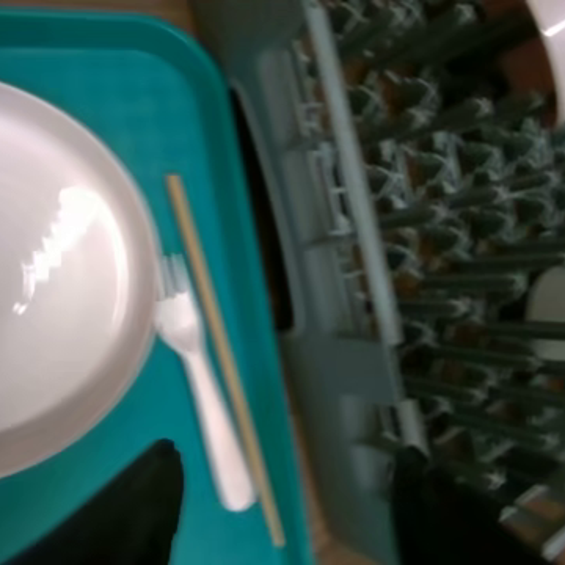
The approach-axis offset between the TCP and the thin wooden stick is 21.4 cm.
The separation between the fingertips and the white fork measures 20.6 cm.
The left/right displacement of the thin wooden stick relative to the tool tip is 6.3 cm to the left.
